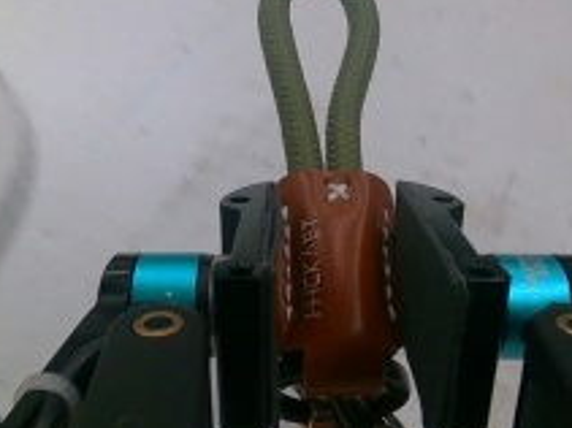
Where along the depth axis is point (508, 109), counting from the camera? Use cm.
23.1 cm.
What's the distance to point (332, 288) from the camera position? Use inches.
3.7 in.
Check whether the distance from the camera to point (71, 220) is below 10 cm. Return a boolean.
False
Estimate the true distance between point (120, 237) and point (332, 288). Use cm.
11.2 cm.
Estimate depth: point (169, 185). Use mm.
202 mm.
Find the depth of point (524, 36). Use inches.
10.3 in.
